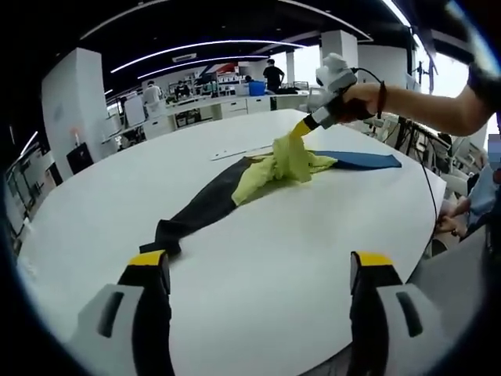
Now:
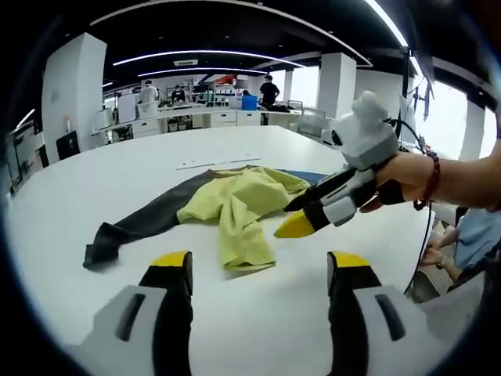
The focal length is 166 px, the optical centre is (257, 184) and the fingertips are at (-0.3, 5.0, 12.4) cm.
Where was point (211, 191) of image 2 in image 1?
[254, 175]
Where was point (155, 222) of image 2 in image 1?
[212, 210]
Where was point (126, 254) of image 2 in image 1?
[189, 246]
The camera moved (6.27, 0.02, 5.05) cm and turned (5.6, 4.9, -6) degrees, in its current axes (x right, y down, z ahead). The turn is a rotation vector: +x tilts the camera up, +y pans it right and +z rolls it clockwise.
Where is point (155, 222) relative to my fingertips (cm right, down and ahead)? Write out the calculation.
Match in image 1: (212, 210)
Lens distortion: too large to triangulate
Estimated depth ≈ 25.9 cm
Right of the camera ≈ -19.0 cm
Down from the camera ≈ 7.1 cm
Offset = (right, down, depth) − fingertips = (-19.0, 7.1, 25.9) − (-0.3, 5.0, 12.4) = (-18.7, 2.1, 13.5) cm
Between the fingers? no
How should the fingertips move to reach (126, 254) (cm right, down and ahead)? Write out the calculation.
Match in image 1: (189, 246)
Lens distortion: too large to triangulate
Estimated depth ≈ 19.4 cm
Right of the camera ≈ -22.2 cm
Down from the camera ≈ 11.9 cm
Offset = (right, down, depth) − fingertips = (-22.2, 11.9, 19.4) − (-0.3, 5.0, 12.4) = (-21.9, 6.9, 7.0) cm
Between the fingers? no
